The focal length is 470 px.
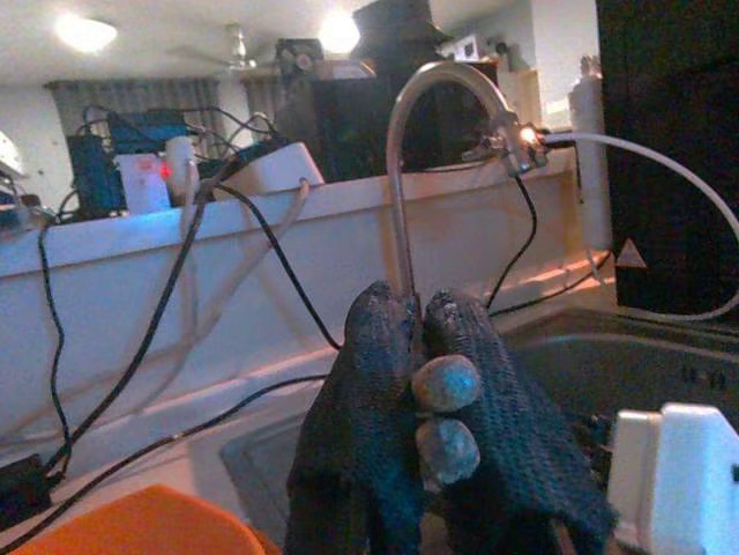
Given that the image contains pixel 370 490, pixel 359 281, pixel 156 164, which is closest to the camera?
pixel 370 490

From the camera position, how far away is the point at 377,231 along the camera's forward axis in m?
0.591

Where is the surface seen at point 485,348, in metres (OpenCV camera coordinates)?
(0.017, 0.010, 0.072)

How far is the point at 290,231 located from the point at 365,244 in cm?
10.0

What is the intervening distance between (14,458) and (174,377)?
0.148 metres

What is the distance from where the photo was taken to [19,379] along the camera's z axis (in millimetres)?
419

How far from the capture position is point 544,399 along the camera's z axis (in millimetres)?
65

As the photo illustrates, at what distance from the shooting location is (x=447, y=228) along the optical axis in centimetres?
64.7

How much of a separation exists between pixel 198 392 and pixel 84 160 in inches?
10.45

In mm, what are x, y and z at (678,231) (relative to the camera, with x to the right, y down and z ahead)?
(358, -64, 548)

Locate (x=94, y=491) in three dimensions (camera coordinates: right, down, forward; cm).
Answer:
(-24.8, 18.1, 40.7)

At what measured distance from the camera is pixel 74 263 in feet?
1.359

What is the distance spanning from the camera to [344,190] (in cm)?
53.7

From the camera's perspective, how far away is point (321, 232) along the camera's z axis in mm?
555

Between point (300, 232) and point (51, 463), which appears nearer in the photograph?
point (51, 463)

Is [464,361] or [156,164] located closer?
[464,361]

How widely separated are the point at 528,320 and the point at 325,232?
31.5 centimetres

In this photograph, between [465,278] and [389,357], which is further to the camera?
[465,278]

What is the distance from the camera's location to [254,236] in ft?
1.674

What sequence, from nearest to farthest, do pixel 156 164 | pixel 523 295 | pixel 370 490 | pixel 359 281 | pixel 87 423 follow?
pixel 370 490, pixel 87 423, pixel 156 164, pixel 359 281, pixel 523 295

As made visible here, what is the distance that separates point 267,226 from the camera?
1.424 ft

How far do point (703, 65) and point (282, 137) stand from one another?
0.447 metres

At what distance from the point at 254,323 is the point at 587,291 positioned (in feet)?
1.698
